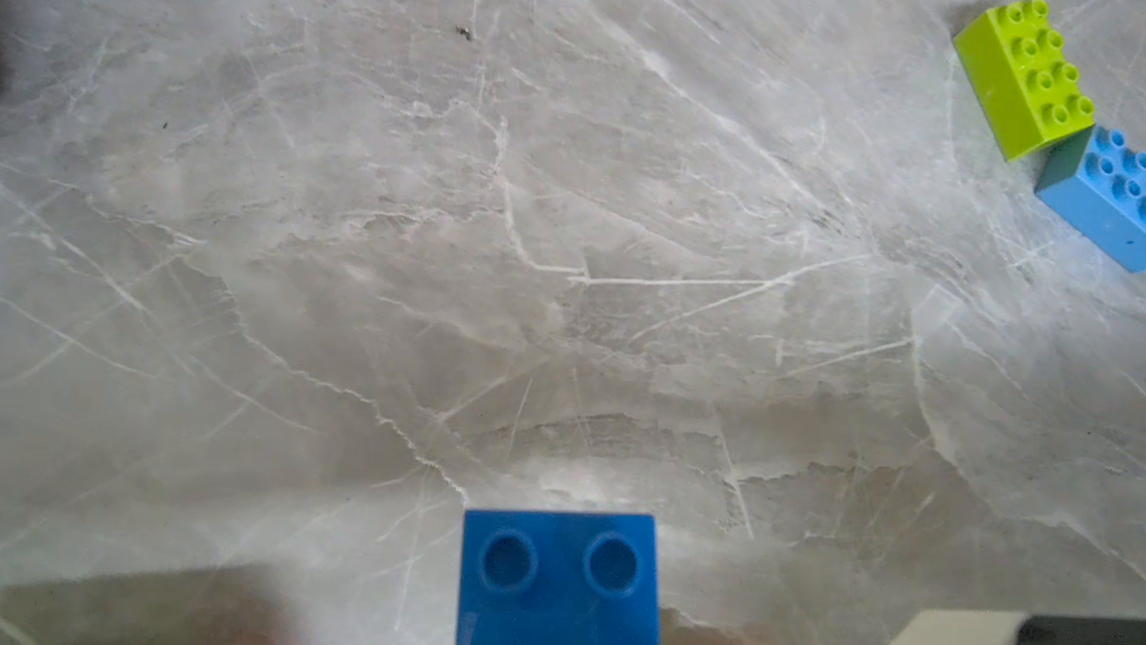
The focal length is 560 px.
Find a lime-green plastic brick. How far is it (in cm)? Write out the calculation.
Location: (1038, 108)
Endpoints: (992, 8), (1054, 142)
Span in pixels = √((1054 − 992)² + (142 − 8)²) = 148 px
Real span ≈ 6.5 cm
Depth = focal length × real span ÷ span in pixels = 560 × 6.5 ÷ 148 = 24.6 cm
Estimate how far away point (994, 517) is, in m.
0.239
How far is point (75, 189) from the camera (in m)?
0.193
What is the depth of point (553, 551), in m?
0.086
